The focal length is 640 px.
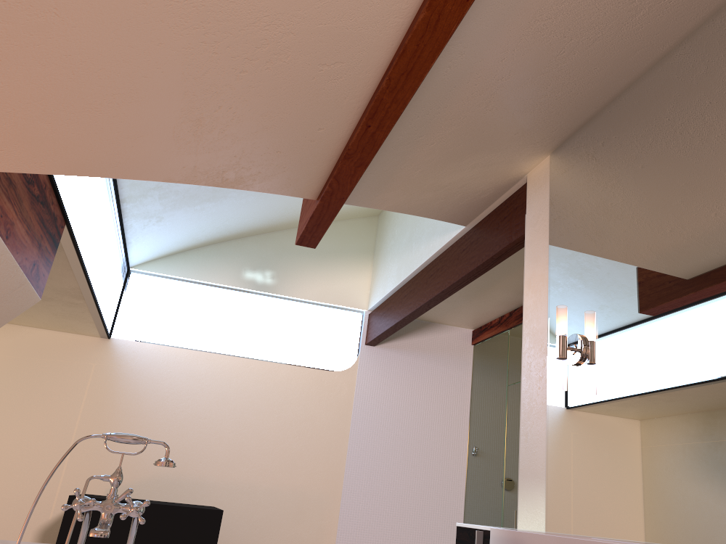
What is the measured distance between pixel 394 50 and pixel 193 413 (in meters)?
3.89

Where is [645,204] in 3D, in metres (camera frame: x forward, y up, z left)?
(2.25, 0.23, -0.99)

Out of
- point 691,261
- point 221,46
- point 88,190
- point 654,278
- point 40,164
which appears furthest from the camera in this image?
point 88,190

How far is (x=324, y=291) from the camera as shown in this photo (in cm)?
569

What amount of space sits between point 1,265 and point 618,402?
2127 mm

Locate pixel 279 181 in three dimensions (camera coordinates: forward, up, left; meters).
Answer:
(2.44, 0.34, 0.31)

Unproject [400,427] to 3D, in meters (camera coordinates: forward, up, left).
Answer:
(5.45, -1.33, -0.32)

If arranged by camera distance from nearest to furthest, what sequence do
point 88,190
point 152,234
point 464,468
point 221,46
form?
point 221,46
point 88,190
point 152,234
point 464,468

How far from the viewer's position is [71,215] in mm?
3080

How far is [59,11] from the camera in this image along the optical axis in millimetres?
1277

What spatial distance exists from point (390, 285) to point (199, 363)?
166 centimetres

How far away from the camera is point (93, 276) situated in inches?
157

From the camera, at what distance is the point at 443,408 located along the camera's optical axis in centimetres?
562

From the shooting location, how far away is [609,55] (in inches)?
89.6

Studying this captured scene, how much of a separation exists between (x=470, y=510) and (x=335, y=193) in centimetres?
365

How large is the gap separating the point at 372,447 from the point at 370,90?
3.89 metres

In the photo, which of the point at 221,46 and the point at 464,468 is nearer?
the point at 221,46

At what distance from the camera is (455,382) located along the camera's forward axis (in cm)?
573

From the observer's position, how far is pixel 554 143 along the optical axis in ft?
9.69

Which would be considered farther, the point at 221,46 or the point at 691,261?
the point at 691,261

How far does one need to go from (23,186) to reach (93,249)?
172 centimetres

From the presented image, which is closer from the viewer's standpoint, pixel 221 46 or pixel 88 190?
pixel 221 46

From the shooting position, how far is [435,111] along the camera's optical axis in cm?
229
